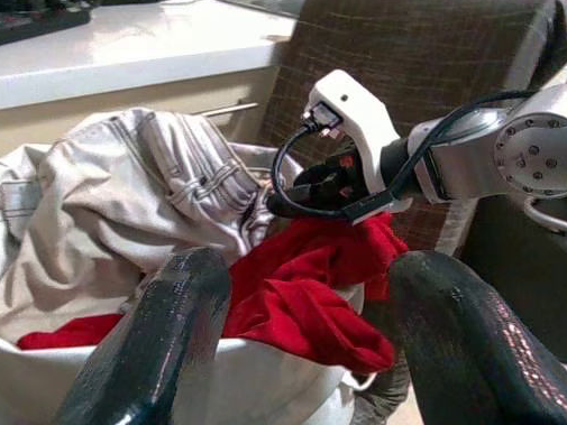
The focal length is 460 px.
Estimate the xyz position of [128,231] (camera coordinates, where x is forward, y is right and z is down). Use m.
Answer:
(0.430, -0.149, 0.020)

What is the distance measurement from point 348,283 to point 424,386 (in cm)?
27.0

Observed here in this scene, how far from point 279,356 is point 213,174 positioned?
0.721 feet

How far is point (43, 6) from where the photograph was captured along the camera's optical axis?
724 mm

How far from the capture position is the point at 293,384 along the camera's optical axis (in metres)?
0.294

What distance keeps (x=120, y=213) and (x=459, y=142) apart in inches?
11.75

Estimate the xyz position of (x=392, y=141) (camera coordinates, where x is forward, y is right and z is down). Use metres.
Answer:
(0.350, 0.082, -0.053)

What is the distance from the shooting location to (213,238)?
1.444ft

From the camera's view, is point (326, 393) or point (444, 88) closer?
point (326, 393)

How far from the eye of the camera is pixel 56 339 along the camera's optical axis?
387mm

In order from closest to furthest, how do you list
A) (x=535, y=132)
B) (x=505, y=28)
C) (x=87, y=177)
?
(x=535, y=132) → (x=87, y=177) → (x=505, y=28)

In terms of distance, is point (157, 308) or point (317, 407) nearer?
point (157, 308)

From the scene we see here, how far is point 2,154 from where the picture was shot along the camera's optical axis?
540 millimetres

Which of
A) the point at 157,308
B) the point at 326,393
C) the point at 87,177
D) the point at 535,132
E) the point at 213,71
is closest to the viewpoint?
the point at 157,308

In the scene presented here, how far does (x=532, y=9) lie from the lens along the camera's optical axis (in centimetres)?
48.4

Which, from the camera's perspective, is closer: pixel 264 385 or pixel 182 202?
pixel 264 385

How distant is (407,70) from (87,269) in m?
0.432

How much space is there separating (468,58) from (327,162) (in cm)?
25.2

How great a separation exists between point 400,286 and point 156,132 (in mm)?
409

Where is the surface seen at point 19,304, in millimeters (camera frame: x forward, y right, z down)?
(389, -235, 82)

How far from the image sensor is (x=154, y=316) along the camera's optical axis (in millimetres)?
68

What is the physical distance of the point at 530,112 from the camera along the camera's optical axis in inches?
10.51

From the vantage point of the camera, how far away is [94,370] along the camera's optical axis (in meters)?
0.060
